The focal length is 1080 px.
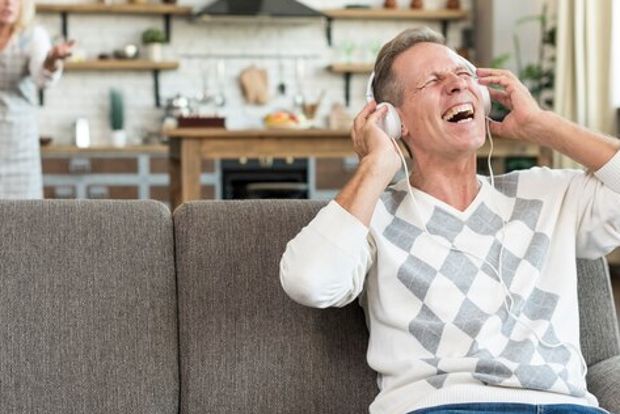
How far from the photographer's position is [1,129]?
4.34m

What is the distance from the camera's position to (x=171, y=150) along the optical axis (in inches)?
229

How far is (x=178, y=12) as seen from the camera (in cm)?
773

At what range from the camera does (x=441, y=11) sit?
8.03 metres

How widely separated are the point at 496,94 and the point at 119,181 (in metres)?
5.42

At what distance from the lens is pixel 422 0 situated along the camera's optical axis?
8146 millimetres

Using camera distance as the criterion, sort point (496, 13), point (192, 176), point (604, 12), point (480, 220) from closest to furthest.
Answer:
point (480, 220)
point (192, 176)
point (604, 12)
point (496, 13)

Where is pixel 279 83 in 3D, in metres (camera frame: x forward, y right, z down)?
(8.05, -0.23, -0.93)

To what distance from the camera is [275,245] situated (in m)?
1.99

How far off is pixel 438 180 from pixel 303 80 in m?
6.24

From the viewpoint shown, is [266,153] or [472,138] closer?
[472,138]

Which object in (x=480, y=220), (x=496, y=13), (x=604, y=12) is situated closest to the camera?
(x=480, y=220)

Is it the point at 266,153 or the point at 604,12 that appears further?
the point at 604,12

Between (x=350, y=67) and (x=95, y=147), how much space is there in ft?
6.56

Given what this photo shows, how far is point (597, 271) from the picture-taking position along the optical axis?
81.2 inches

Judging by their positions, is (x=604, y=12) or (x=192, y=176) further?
(x=604, y=12)

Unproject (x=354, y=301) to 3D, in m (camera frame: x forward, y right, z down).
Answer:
(1.98, 0.08, 0.17)

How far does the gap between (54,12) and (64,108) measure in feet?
2.25

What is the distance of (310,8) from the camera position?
7537mm

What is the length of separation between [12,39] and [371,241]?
280 cm

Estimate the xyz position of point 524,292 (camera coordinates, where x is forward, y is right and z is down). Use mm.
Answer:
(1805, 357, 143)

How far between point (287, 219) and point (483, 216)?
1.20 ft

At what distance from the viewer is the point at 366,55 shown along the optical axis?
815 cm
